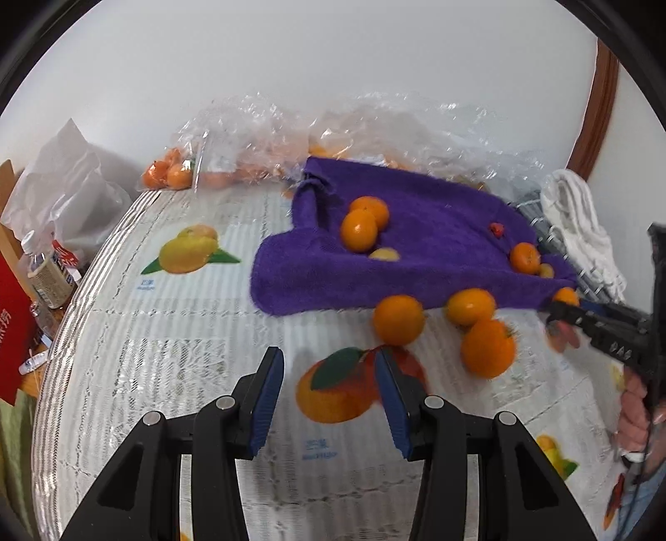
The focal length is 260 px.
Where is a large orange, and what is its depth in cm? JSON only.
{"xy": [359, 226], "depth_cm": 20.4}
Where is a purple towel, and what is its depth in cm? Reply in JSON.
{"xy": [304, 269], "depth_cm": 15.7}
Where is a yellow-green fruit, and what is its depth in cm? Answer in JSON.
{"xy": [183, 254], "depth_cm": 19.3}
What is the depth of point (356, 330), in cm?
16.9
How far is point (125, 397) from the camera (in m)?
0.10
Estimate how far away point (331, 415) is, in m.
0.13
